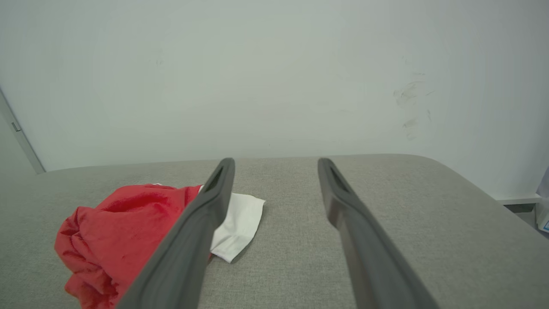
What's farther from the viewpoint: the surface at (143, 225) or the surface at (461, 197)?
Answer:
the surface at (461, 197)
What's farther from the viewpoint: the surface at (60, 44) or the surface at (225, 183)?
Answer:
the surface at (60, 44)
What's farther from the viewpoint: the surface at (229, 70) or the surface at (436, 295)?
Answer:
the surface at (229, 70)
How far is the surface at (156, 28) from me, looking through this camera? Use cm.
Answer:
roughly 59.3 centimeters
